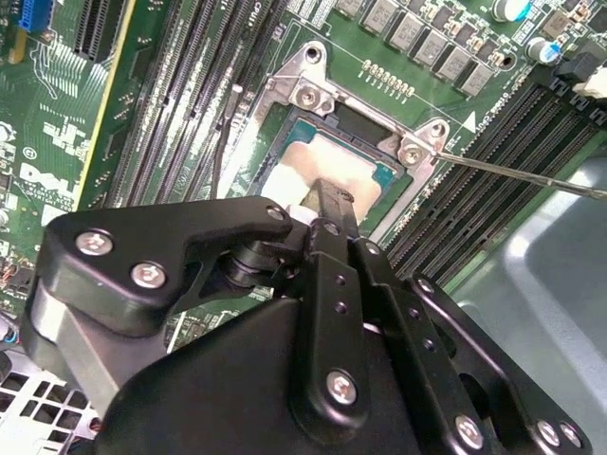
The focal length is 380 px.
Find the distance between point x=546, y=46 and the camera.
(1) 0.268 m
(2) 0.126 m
(2)
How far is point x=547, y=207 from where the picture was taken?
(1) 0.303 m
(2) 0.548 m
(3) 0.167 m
(3)
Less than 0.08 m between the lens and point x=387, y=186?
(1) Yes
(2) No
(2)
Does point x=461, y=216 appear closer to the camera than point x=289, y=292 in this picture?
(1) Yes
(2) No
(2)
